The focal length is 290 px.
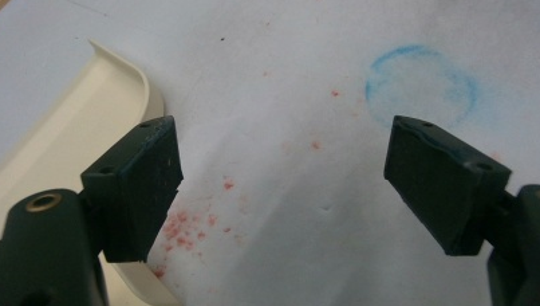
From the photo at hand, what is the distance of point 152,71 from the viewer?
0.19 meters

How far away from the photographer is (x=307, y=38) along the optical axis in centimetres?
16.3

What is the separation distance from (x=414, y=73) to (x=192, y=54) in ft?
0.43

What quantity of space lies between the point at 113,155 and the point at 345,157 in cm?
9.2

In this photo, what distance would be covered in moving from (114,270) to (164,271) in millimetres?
23

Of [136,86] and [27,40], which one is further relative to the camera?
[27,40]

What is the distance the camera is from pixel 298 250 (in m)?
0.12

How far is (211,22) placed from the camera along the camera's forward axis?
0.19m

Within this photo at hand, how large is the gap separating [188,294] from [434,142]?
0.11 metres

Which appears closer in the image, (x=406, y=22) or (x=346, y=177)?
(x=346, y=177)

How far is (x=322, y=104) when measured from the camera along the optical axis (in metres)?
0.14

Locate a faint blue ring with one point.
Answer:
[418,83]

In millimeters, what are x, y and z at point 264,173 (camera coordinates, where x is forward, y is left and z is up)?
(138, 3, -10)

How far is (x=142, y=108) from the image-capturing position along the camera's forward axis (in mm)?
150

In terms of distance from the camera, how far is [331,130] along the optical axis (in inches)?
5.39

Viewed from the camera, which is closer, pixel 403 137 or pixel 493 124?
pixel 403 137

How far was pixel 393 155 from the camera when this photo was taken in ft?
0.32

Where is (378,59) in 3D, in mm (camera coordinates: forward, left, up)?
(145, -54, 46)
